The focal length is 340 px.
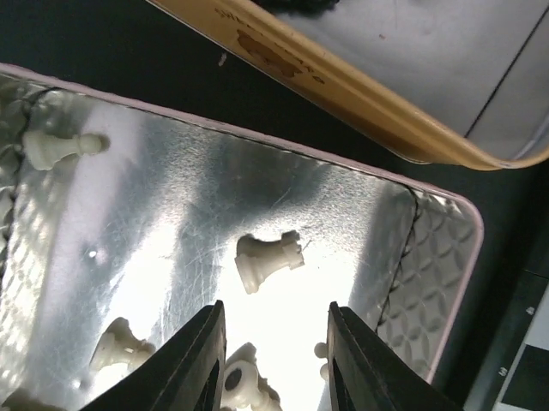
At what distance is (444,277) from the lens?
0.12 m

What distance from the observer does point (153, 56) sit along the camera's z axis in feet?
0.46

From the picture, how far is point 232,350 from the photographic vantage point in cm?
15.9

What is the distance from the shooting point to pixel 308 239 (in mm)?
153

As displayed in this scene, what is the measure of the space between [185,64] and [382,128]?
3.34 inches

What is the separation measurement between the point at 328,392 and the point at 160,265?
10.3cm

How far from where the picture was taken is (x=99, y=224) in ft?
0.48

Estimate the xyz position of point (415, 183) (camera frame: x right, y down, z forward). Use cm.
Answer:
(4.4, -0.7, 10.5)

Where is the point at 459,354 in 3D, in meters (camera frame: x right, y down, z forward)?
(0.092, 0.074, 0.168)

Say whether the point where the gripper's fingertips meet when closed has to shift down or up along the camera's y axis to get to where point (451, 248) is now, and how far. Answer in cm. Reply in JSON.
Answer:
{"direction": "up", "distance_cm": 1.8}

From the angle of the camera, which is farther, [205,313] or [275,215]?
[275,215]

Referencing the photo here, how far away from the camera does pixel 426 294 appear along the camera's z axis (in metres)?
0.13

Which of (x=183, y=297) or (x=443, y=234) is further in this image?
(x=183, y=297)

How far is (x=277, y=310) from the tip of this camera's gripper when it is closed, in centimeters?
6.3

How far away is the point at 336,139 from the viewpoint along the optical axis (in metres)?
0.15

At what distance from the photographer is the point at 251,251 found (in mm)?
151

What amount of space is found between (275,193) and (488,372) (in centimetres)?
13.0

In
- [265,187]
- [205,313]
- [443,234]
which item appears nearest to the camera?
[205,313]

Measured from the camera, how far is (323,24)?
0.461 ft

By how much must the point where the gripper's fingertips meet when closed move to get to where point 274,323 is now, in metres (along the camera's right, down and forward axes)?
(-0.001, 0.021, 0.062)

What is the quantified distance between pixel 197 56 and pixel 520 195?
0.524ft

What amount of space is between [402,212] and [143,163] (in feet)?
0.38

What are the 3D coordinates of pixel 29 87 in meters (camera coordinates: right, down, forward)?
(-0.097, -0.047, 0.131)

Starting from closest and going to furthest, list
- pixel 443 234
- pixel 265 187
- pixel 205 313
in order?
pixel 205 313, pixel 443 234, pixel 265 187

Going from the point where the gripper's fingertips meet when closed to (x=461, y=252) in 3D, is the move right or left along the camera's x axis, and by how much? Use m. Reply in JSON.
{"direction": "right", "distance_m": 0.063}

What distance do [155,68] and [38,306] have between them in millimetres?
118

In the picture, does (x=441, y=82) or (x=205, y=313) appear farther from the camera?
(x=441, y=82)
